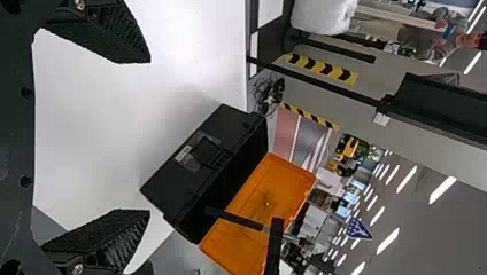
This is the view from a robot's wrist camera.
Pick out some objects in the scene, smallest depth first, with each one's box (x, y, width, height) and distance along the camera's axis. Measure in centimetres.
white plastic bag: [291, 0, 67, 36], 220.1 cm
black cable bundle: [253, 72, 32, 45], 275.8 cm
blue triangular sign: [346, 218, 27, 21], 495.5 cm
yellow machine: [343, 138, 17, 20], 1067.7 cm

